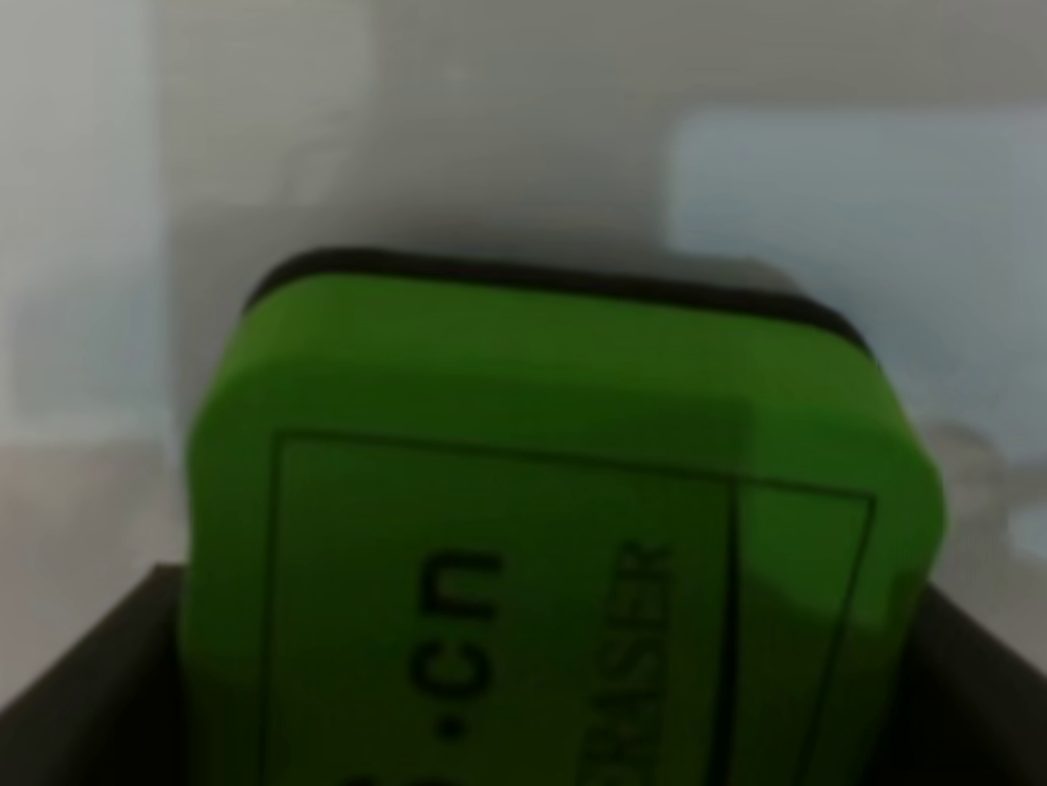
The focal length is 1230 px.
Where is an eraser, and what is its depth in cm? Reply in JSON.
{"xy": [547, 570], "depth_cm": 9.7}
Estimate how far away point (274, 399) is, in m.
0.093
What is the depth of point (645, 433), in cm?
9.3
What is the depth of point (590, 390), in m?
0.093
